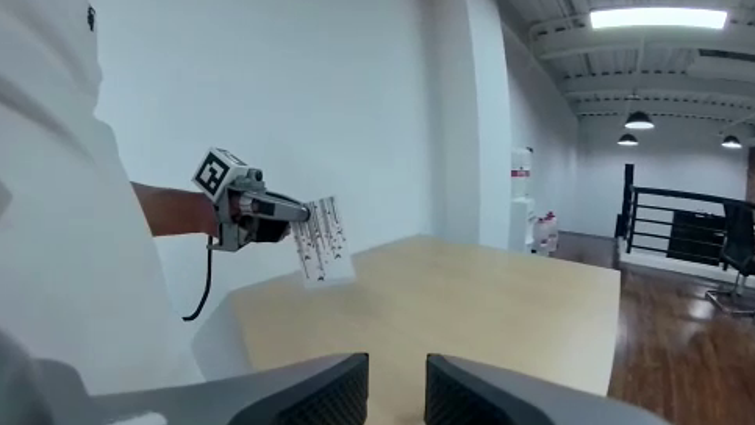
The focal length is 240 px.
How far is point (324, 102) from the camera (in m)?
0.88
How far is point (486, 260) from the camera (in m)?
0.85
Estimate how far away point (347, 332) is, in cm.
49.6
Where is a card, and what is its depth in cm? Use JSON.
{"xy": [322, 247], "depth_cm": 35.0}
